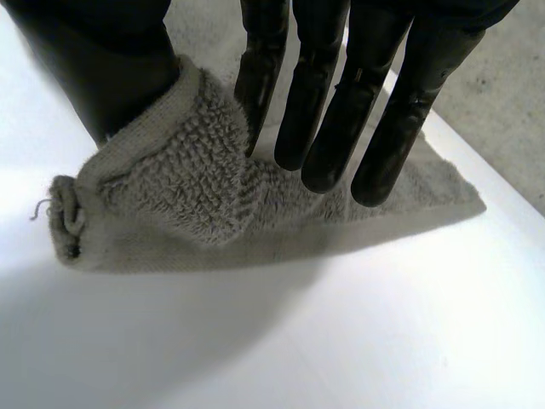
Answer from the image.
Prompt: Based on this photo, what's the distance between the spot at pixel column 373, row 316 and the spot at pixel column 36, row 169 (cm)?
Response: 16.5 cm.

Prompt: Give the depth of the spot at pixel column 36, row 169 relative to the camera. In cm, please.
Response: 13.5 cm.

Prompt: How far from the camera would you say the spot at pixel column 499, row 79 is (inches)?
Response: 20.0 in.

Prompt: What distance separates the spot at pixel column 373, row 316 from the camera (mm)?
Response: 165 mm.

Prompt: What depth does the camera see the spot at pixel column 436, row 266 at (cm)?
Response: 22.0 cm.

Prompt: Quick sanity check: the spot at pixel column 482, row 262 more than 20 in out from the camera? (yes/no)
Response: No.

